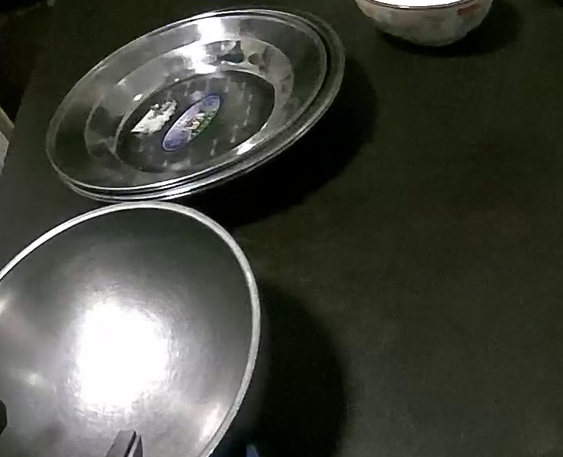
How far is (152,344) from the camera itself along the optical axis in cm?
19.0

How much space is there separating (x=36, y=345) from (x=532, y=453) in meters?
0.180

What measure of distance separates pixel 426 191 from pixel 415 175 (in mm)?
12

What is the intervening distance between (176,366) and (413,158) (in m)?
0.153

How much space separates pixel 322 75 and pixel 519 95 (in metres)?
0.106

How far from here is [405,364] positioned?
20.3 cm

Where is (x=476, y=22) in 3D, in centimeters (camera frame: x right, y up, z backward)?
(11.4, 11.9, -30.5)

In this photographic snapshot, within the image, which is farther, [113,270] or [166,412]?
[113,270]

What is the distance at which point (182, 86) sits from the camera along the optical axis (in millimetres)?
338

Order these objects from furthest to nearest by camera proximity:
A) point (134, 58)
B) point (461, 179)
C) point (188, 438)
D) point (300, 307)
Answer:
1. point (134, 58)
2. point (461, 179)
3. point (300, 307)
4. point (188, 438)

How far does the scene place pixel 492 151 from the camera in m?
0.261

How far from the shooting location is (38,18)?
5.497 feet

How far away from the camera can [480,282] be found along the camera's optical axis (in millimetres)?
218

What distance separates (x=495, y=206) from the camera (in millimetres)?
240

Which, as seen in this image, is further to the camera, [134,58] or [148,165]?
[134,58]

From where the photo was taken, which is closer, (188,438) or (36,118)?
(188,438)

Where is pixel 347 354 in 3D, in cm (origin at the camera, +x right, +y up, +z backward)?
(2.5, -4.6, -21.2)

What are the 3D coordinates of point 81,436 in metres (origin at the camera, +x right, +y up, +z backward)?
(-0.066, -0.069, -0.176)

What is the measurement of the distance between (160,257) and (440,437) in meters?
0.115

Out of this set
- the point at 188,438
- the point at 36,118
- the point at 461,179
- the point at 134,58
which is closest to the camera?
the point at 188,438

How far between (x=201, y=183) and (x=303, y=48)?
0.358ft

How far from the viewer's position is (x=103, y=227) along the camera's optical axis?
7.96 inches

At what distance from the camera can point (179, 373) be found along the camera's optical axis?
0.181 m
